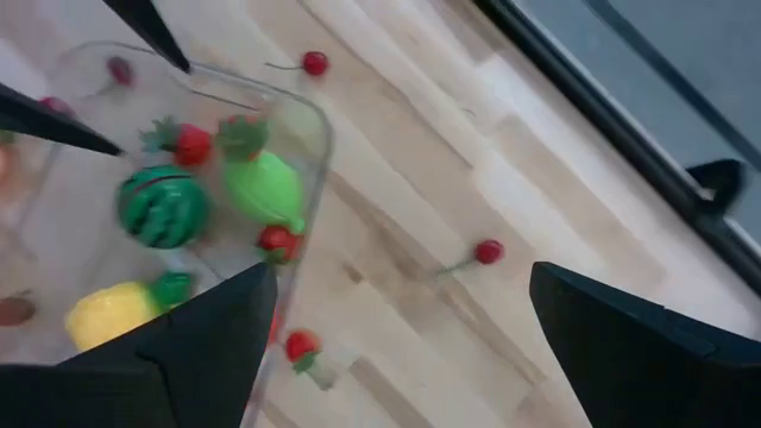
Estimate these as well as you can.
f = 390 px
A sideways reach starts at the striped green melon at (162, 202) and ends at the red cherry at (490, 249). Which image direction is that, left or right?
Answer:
Right.
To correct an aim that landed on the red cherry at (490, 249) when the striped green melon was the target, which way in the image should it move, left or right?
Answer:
Left.
